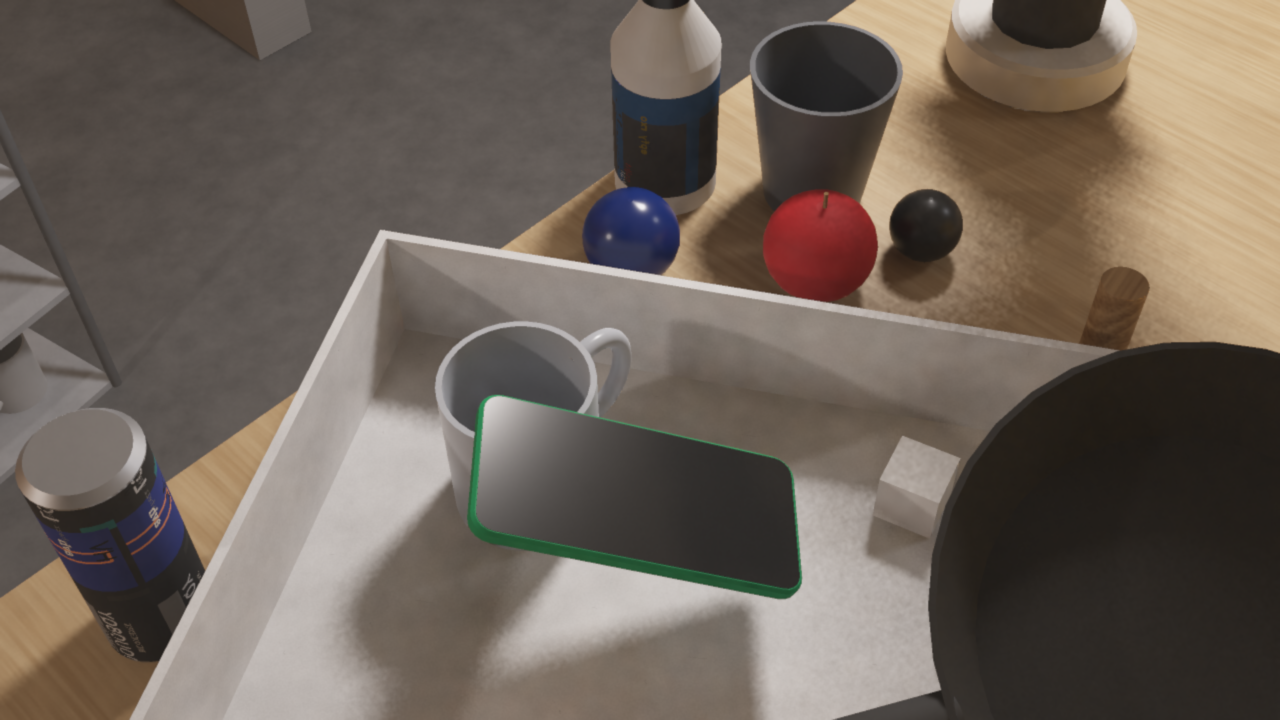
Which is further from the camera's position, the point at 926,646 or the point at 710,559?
the point at 926,646

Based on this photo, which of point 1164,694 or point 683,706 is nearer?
point 1164,694

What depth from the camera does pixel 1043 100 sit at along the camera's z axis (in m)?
0.920

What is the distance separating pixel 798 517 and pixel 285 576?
10.12 inches

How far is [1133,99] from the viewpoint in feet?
3.082

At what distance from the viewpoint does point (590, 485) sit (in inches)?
24.54

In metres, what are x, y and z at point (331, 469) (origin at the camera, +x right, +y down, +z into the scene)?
(-0.159, 0.057, 0.733)

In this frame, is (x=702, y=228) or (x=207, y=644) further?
(x=702, y=228)

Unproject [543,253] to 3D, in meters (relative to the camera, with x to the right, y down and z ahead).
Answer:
(-0.058, -0.064, 0.851)

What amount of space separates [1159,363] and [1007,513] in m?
0.089

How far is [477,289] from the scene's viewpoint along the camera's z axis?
0.767 m

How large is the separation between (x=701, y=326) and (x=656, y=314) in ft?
0.081

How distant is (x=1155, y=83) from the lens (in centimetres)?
95.0

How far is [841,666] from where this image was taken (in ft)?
2.183

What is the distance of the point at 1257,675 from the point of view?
0.578 m

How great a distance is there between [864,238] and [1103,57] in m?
0.250

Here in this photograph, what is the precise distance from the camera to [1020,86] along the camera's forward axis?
916mm

